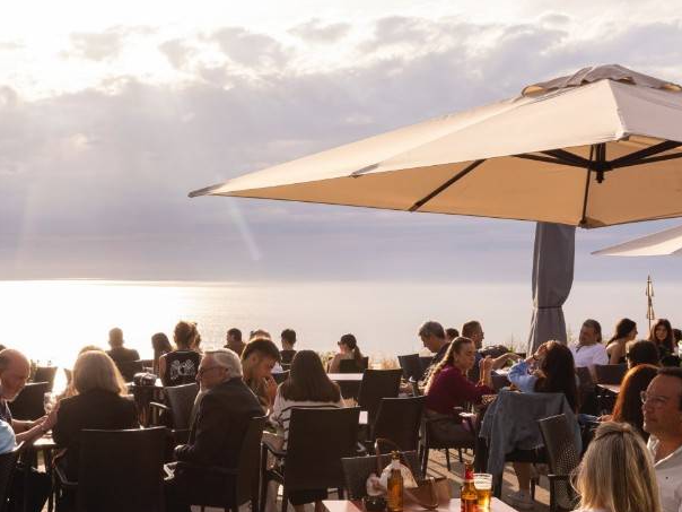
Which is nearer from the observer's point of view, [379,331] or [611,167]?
[611,167]

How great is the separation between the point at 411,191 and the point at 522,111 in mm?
1948

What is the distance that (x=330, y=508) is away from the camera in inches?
157

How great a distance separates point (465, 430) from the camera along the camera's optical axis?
7.87 meters

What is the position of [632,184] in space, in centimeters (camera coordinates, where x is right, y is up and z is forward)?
(180, 44, 671)

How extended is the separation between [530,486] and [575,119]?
15.2 ft

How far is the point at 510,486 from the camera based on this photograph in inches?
329

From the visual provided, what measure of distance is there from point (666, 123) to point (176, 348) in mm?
6558

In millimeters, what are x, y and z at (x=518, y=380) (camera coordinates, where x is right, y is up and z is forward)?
(1252, -881, 7572)

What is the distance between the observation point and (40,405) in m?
7.92

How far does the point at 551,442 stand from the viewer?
536 centimetres

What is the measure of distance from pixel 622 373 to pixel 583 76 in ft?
17.2

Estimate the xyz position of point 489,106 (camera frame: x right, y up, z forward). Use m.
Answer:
(0.67, 0.68, 4.89)

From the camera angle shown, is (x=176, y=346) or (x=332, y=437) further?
(x=176, y=346)

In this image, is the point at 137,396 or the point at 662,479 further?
the point at 137,396

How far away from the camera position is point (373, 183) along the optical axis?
224 inches

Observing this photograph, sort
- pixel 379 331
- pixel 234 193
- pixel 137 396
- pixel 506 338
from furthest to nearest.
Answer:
pixel 379 331
pixel 506 338
pixel 137 396
pixel 234 193

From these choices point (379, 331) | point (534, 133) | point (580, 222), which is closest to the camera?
point (534, 133)

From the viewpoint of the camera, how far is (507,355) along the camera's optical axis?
11.4 meters

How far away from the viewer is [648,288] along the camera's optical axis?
1674cm

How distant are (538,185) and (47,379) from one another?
6029mm

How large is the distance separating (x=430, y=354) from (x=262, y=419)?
5.79 meters

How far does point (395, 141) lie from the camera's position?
4690 mm
